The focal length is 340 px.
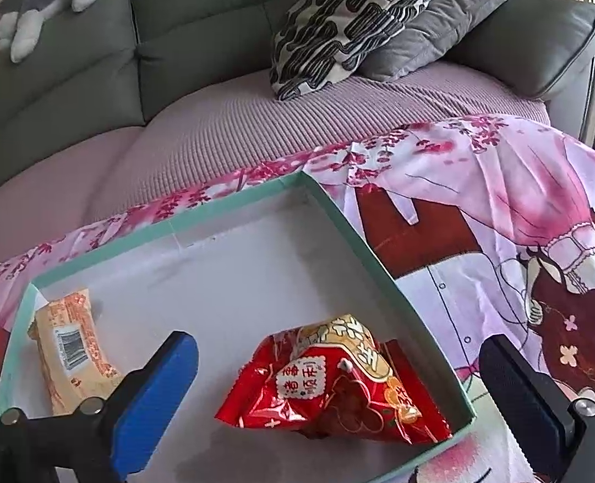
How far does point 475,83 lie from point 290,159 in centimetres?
36.3

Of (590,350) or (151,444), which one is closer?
(151,444)

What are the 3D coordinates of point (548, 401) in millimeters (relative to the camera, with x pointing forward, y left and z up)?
(59, -59, -40)

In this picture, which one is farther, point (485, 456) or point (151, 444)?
point (485, 456)

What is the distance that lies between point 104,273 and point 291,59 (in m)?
0.418

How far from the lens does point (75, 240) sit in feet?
1.167

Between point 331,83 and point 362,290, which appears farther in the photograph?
point 331,83

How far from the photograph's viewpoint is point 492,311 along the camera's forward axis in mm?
172

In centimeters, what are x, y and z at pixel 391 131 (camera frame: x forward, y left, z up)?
(37.7, -10.9, 13.1)

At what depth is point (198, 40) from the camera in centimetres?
79.3

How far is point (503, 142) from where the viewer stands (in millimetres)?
307

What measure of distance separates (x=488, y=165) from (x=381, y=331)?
21.0 cm

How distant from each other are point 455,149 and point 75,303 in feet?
1.231

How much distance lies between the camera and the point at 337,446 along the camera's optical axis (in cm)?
13.8

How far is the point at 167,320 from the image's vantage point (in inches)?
8.83

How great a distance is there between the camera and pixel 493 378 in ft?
0.279

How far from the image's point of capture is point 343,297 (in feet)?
0.679

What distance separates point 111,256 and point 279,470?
22.6 centimetres

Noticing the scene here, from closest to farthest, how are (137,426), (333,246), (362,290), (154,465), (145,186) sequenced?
(137,426), (154,465), (362,290), (333,246), (145,186)

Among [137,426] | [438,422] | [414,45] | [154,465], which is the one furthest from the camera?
[414,45]

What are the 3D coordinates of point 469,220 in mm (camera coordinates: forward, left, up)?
(236, -131, 16)

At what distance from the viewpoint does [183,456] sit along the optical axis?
5.80 inches

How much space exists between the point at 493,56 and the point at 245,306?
585mm
